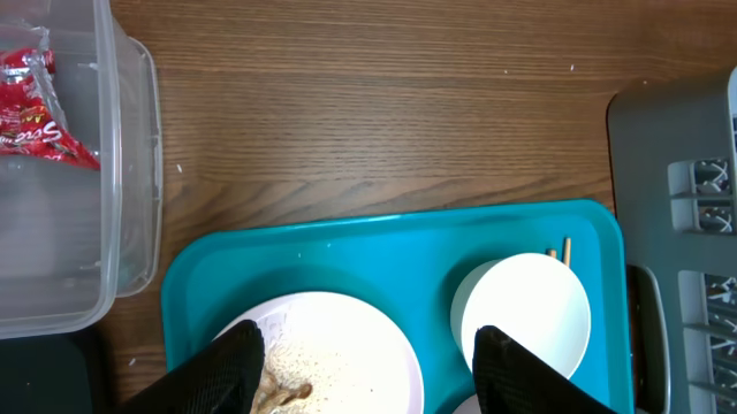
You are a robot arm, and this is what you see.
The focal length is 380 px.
<question>Work out how far left or right the red wrapper at [33, 109] is from the claw. Give it in centimeters. Leave out the unit. Use signs: + is left.</question>
<answer>20.4</answer>
<question>How deep is the red wrapper at [33, 109] relative to the fingertips, in the gripper's pointing direction (centimeters)? Leave out the unit.</question>
<answer>15.8</answer>
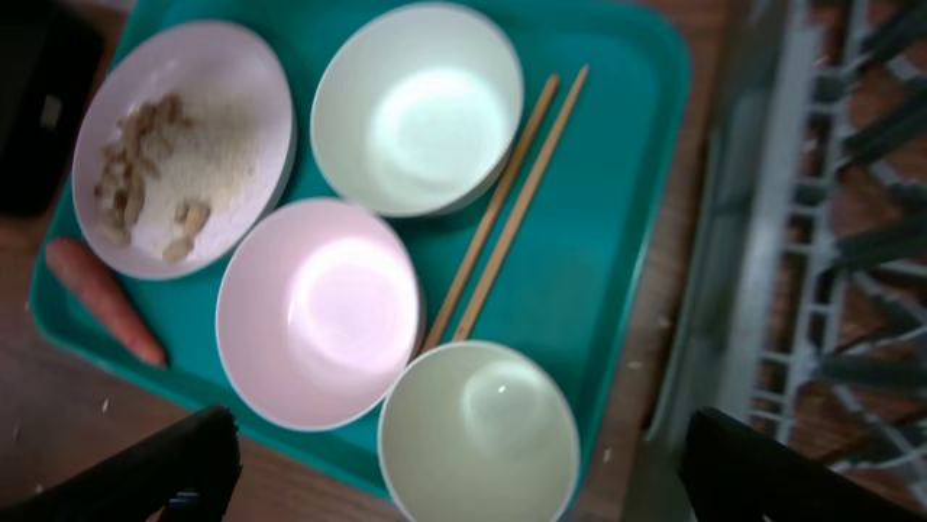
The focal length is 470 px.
<question>Work out how far left or right the small white cup at [478, 427] is from the claw. Give it in centimeters. Leave out the unit. Positive means left.</question>
<answer>-1.0</answer>
<question>How deep is the small white cup at [478, 427] relative to the fingertips, in the gripper's pointing direction (centimeters)? Leave out the unit.</question>
<answer>11.9</answer>
